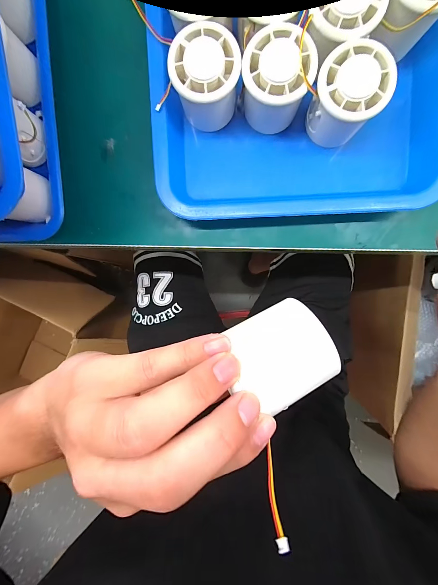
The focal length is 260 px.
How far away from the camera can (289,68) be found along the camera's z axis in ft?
0.647

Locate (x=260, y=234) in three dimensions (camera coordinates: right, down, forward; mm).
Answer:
(44, -60, 268)

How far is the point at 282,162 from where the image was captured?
0.265 meters

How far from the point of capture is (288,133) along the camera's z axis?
25.5 cm

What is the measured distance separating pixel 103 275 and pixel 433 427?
109.8 cm

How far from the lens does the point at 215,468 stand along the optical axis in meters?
0.096

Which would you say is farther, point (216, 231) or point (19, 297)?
point (19, 297)

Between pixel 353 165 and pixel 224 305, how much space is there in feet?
2.734

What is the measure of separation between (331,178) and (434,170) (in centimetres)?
8.4

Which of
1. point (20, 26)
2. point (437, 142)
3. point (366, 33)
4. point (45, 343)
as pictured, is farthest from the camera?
point (45, 343)

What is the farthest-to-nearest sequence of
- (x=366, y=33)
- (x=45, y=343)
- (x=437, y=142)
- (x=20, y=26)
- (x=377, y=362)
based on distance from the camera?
(x=45, y=343) → (x=377, y=362) → (x=20, y=26) → (x=437, y=142) → (x=366, y=33)

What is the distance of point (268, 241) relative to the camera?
27.1 centimetres

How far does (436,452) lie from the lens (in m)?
0.246

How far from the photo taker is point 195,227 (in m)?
0.273

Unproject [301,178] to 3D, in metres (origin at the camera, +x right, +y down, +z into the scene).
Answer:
(0.085, -0.117, 0.265)

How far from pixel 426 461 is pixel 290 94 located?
35.9 cm

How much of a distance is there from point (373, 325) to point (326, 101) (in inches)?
22.78

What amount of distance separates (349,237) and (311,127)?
112 mm

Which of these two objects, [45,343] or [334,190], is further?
[45,343]

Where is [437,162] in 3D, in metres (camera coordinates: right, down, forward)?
(0.190, -0.113, 0.224)

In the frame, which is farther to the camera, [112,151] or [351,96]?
[112,151]

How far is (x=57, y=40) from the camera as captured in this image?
0.864 feet

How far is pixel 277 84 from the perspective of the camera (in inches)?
7.87
